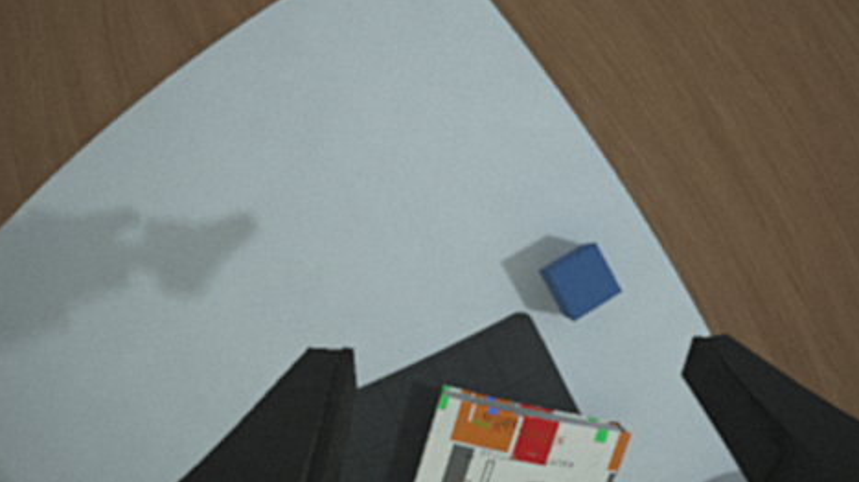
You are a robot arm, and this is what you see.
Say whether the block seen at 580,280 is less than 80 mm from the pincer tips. No.
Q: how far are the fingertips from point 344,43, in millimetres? Approximately 284 mm.
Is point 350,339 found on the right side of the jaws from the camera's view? No.
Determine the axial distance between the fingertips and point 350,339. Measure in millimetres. About 179 mm, forward only.
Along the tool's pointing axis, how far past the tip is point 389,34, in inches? 10.5 in.
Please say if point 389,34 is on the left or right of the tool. Pretty sure it's left.
